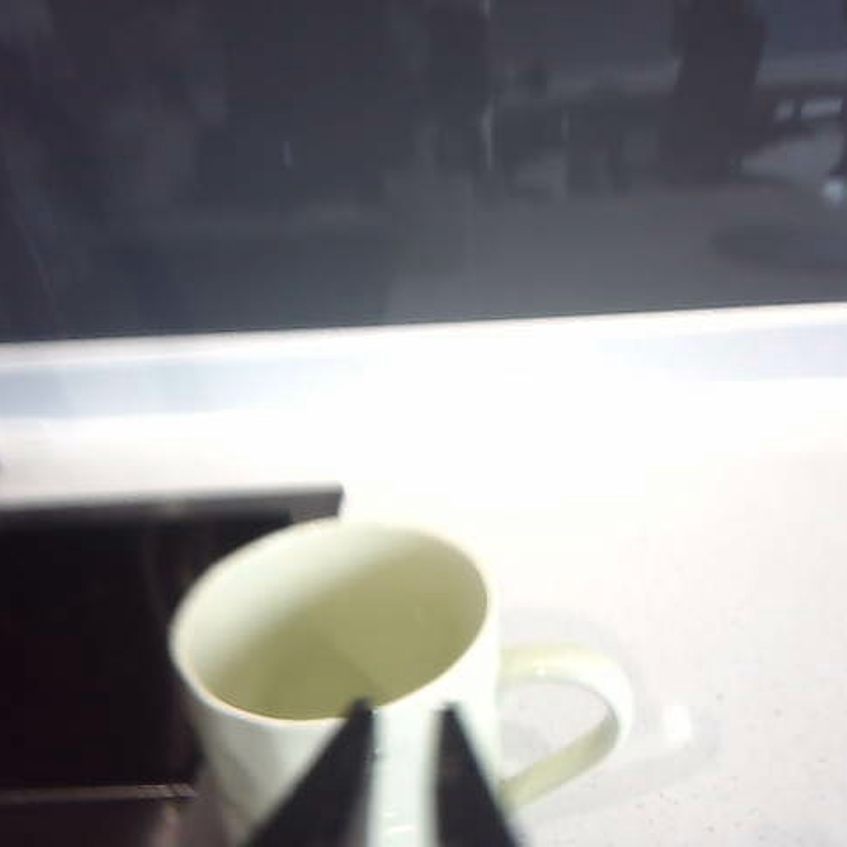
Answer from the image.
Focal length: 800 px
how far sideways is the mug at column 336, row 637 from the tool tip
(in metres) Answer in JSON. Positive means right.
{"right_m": -0.042}
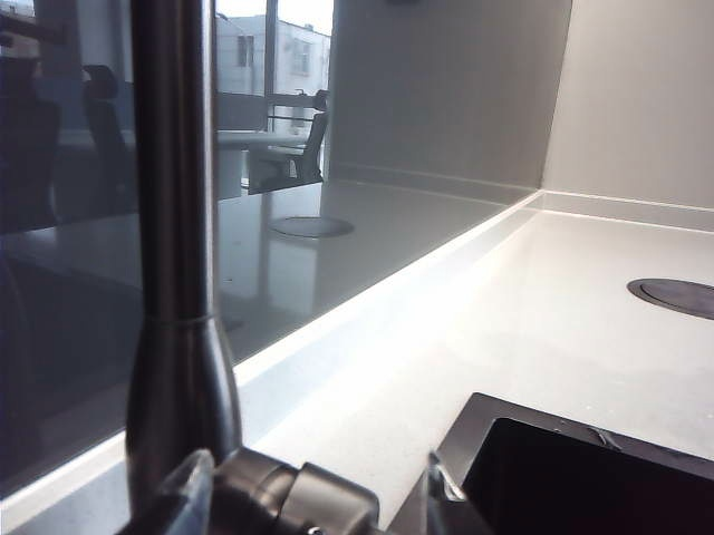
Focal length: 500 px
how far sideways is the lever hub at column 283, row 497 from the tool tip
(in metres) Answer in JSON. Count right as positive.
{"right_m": -0.018}
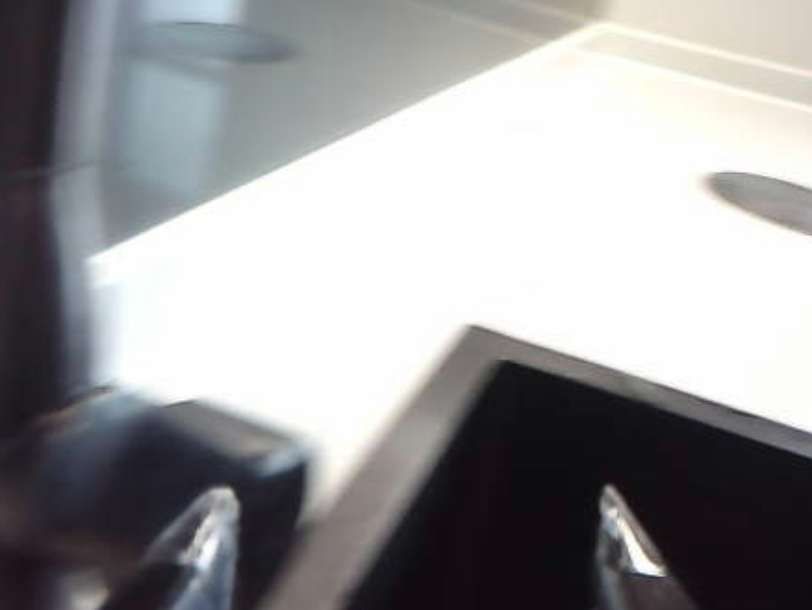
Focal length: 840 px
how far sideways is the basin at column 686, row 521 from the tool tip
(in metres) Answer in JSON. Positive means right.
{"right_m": 0.098}
